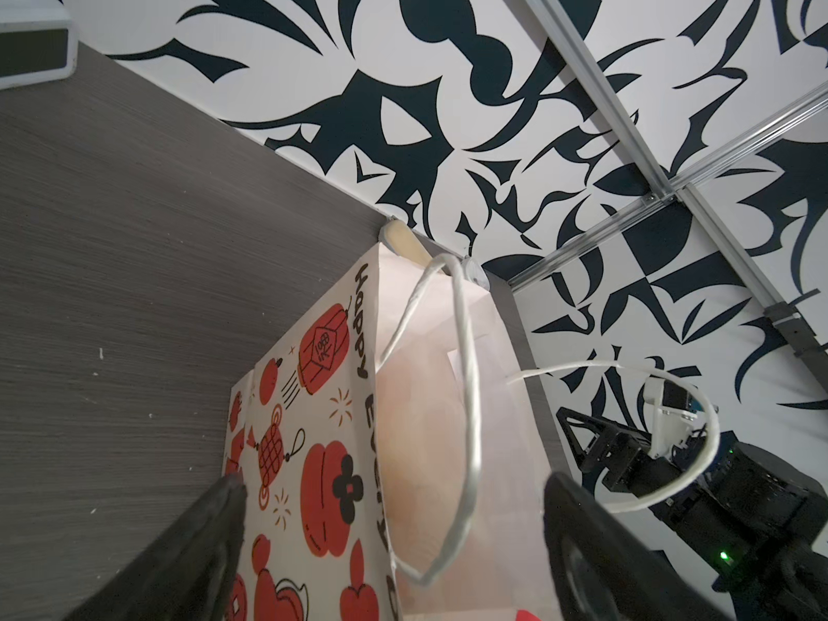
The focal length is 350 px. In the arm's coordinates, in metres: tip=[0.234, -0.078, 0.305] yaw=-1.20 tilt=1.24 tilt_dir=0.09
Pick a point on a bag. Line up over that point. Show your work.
Bag: pixel (355, 454)
Spot straight below the gripper: (148, 565)
Gap right in the image ~ 0.042 m
Gap up in the image ~ 0.035 m
Image right, in the arm's axes = (cos(yaw), sin(yaw)) = (cos(-1.20), sin(-1.20)) = (0.362, -0.932)
Image up, in the arm's axes = (-sin(yaw), cos(yaw)) = (0.932, 0.362)
Move = gap right * image right + gap up * image up = 0.042 * (0.362, -0.932) + 0.035 * (0.932, 0.362) = (0.048, -0.026) m
New position = tip + move = (0.234, -0.078) + (0.048, -0.026) = (0.282, -0.104) m
Distance to move = sqrt(0.048**2 + (-0.026)**2) = 0.055 m
Lined up before moving (within 0.02 m)? 0.055 >= 0.02, so no
